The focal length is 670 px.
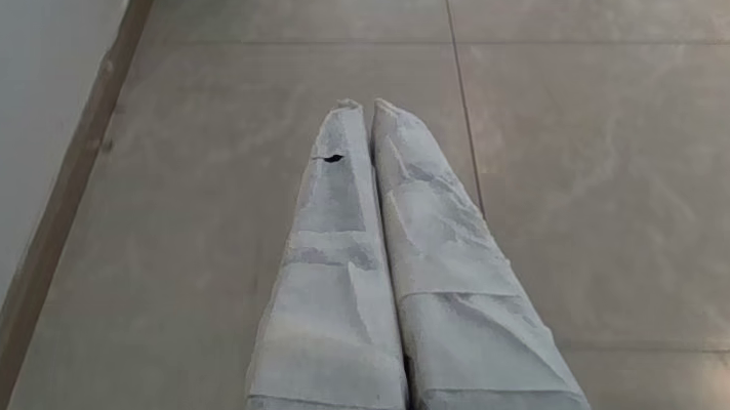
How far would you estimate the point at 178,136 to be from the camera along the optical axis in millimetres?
1068

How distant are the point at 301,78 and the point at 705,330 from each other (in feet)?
2.364

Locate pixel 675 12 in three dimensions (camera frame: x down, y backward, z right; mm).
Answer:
(-375, -1323, 599)

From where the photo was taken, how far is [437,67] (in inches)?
47.15

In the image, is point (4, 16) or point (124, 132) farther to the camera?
point (124, 132)

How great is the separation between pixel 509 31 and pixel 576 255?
1.695 ft

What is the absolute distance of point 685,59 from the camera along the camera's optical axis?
1229mm

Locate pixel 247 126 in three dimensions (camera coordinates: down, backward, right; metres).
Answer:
(-0.130, -1.087, -0.198)

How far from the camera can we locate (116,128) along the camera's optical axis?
1.073m

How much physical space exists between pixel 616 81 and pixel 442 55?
30.4cm

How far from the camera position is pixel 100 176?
1.006 m

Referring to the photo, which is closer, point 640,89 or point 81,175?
point 81,175

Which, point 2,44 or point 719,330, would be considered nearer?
point 2,44

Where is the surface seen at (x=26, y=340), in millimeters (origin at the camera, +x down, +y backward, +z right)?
(172, -816, -429)

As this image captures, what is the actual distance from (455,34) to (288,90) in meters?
0.348

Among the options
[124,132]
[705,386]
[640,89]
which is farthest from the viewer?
[640,89]

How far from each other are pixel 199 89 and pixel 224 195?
25.5cm

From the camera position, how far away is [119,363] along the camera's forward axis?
814 mm

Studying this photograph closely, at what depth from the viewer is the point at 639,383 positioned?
2.729ft

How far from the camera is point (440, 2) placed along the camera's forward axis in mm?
1331

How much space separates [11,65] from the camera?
78.0cm

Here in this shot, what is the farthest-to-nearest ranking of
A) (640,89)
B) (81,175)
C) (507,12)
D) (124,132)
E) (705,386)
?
1. (507,12)
2. (640,89)
3. (124,132)
4. (81,175)
5. (705,386)

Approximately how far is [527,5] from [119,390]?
1026mm
